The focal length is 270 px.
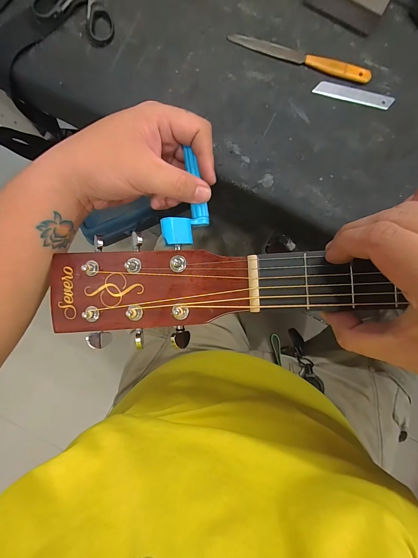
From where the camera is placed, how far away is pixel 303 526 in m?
0.17

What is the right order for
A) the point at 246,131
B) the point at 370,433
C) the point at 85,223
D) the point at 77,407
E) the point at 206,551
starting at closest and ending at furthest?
the point at 206,551, the point at 246,131, the point at 370,433, the point at 85,223, the point at 77,407

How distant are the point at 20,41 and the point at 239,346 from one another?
532mm

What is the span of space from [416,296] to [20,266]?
10.89 inches

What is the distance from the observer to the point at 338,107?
1.147ft

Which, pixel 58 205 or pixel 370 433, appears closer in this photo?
pixel 58 205

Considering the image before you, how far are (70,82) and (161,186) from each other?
227 millimetres

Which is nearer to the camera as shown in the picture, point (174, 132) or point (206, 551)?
point (206, 551)

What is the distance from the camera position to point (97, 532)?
0.498 feet

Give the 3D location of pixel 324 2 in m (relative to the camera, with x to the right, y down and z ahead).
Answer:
(0.152, -0.362, 0.359)

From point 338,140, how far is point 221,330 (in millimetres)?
334

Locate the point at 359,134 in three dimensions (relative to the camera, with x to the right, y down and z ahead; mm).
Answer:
(192, -184, 350)

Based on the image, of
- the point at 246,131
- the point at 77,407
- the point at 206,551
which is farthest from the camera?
the point at 77,407

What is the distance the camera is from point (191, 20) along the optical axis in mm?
352

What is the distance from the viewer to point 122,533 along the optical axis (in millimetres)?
150

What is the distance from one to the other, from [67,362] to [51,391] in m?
0.11

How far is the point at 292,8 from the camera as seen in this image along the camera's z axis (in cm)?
36.1

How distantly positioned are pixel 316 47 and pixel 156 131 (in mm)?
289

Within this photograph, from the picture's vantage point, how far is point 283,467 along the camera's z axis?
8.97 inches

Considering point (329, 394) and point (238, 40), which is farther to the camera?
point (329, 394)

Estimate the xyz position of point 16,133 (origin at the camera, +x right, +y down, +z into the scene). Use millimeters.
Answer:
(-307, -232, 436)

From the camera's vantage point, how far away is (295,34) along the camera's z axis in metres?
0.36

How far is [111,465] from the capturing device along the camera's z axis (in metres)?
0.19
